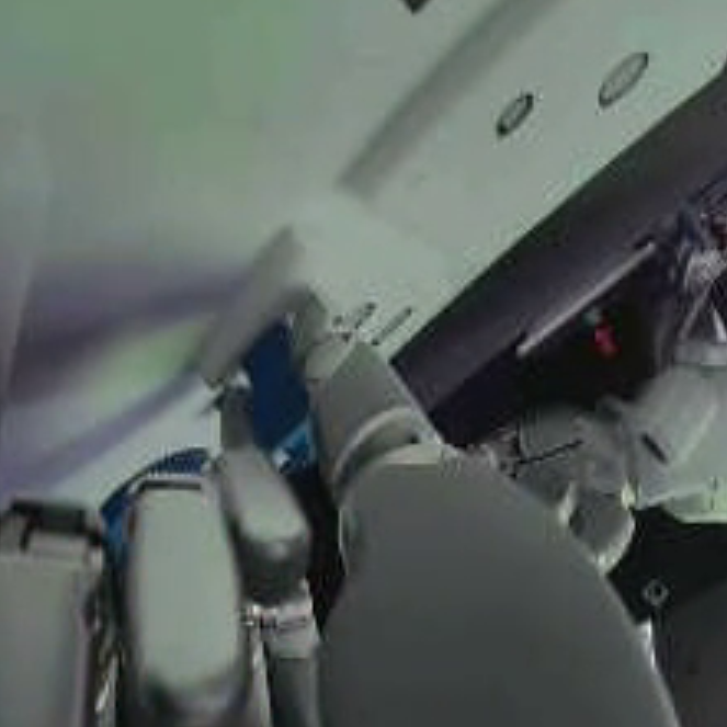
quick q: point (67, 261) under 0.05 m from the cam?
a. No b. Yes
a
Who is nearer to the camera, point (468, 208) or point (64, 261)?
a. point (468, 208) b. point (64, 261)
b
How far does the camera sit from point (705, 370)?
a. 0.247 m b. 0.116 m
a
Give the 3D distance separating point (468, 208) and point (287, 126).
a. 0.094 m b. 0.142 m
a
